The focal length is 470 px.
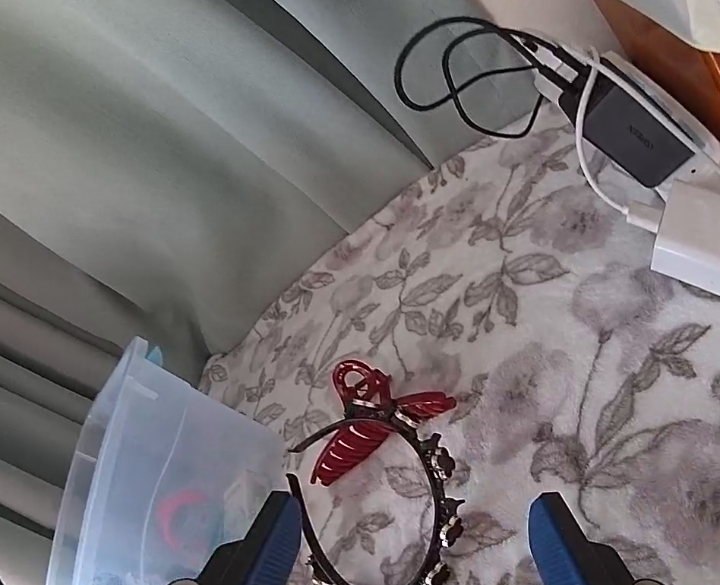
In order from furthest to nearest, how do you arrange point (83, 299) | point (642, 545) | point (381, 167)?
point (83, 299) > point (381, 167) > point (642, 545)

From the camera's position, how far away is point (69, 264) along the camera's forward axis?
49.7 centimetres

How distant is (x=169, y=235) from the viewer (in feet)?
1.573

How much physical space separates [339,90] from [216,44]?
0.110m

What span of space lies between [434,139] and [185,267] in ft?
1.005

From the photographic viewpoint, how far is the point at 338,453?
1.005ft

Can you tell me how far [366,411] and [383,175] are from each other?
244mm

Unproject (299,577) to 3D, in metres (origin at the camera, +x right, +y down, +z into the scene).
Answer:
(-0.050, 0.206, 0.296)

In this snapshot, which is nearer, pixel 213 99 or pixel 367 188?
pixel 213 99

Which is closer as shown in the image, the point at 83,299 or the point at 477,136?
the point at 477,136

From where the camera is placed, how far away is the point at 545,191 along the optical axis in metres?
0.325

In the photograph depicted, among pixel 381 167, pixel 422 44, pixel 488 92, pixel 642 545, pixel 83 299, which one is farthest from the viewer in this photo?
pixel 83 299

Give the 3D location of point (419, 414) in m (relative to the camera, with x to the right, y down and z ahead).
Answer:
(0.037, 0.075, 0.281)

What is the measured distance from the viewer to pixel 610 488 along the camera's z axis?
0.175 meters

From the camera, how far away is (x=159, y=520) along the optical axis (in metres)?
0.275

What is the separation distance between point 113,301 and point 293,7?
417 mm

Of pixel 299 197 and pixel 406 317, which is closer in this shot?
pixel 406 317

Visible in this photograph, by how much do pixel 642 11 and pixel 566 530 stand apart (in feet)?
0.883

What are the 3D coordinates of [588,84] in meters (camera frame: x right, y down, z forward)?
(0.107, -0.108, 0.195)

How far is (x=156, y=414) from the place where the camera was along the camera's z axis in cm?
31.8

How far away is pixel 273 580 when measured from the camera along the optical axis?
0.277 feet

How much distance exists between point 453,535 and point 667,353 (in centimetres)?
14.6

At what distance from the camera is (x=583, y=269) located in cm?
25.9
